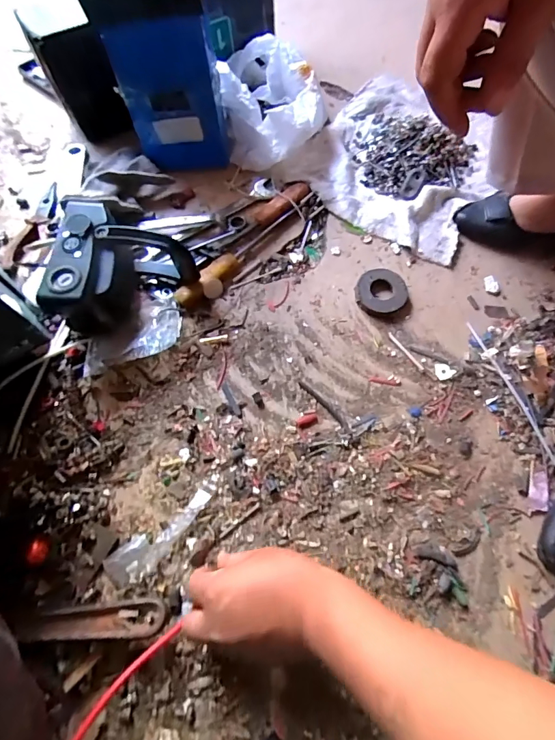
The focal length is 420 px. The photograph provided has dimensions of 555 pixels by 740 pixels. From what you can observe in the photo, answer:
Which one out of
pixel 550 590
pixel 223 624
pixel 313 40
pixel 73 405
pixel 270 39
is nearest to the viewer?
pixel 223 624

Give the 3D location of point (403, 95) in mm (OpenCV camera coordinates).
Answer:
(223, -486, 663)

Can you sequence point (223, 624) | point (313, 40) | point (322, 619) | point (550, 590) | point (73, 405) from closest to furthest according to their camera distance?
point (322, 619) < point (223, 624) < point (550, 590) < point (73, 405) < point (313, 40)

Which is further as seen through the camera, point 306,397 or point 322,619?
point 306,397

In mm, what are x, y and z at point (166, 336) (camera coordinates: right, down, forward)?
(-124, -42, 494)

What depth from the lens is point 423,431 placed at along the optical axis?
46.7cm

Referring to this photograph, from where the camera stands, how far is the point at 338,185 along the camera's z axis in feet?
1.904

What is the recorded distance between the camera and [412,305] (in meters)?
0.524

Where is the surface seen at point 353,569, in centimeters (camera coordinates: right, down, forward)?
(7.6, 18.7, 42.6)

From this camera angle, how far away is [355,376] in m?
0.497

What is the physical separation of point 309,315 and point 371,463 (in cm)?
19.2

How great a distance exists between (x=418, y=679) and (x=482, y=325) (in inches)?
15.54

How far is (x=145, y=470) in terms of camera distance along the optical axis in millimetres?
473

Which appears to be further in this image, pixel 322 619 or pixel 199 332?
pixel 199 332

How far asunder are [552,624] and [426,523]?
0.136 meters

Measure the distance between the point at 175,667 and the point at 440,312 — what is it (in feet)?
1.493

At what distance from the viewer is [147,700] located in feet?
1.337

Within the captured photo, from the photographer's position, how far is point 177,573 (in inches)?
17.27

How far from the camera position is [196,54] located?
1.512 ft

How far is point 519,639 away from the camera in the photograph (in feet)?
1.307

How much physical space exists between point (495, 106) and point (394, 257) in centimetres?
33.1

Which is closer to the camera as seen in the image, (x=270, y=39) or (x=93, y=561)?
(x=93, y=561)

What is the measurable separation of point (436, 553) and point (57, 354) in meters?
0.455
